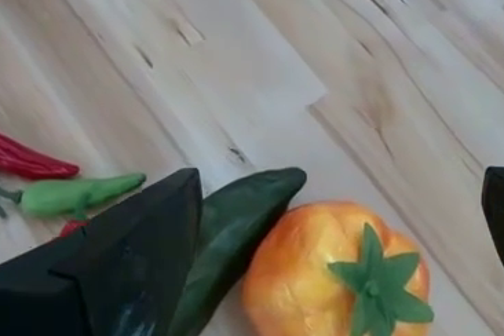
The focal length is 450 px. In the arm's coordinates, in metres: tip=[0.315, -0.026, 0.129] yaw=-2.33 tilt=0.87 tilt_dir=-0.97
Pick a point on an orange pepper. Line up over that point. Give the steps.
Orange pepper: pixel (331, 281)
Going straight down, the gripper lands at: (277, 253)
Offset right in the image ≈ 0.019 m
Offset up in the image ≈ -0.012 m
Image right, in the arm's axes = (cos(yaw), sin(yaw)) = (cos(-2.33), sin(-2.33)) = (-0.688, -0.725)
Image up, in the arm's axes = (-sin(yaw), cos(yaw)) = (0.725, -0.688)
Move = offset right * image right + offset up * image up = 0.019 * (-0.688, -0.725) + (-0.012) * (0.725, -0.688) = (-0.022, -0.006) m
New position = tip + move = (0.315, -0.026) + (-0.022, -0.006) = (0.293, -0.032) m
Length of the move = sqrt((-0.022)^2 + (-0.006)^2) = 0.023 m
Lined up to begin with (within 0.02 m)? 0.023 >= 0.02, so no
